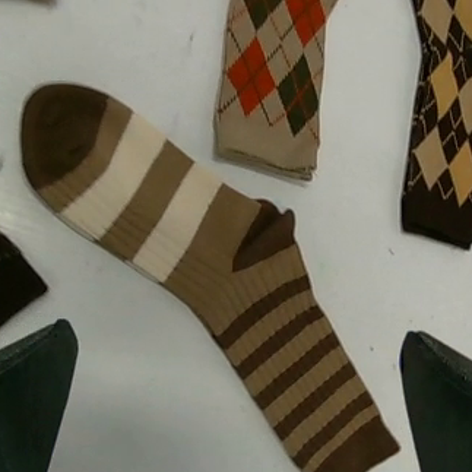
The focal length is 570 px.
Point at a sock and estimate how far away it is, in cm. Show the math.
Position in the image: (221, 247)
Edges: (52, 85), (396, 450)
Size in the image = sqrt((396 - 52)^2 + (450 - 85)^2) = 502 px
Real size: about 33.2 cm
Distance = focal length * real size / size in the image = 570 * 33.2 / 502 = 37.7 cm
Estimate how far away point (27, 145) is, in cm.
30.6
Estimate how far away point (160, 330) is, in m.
0.353
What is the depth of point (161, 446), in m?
0.351
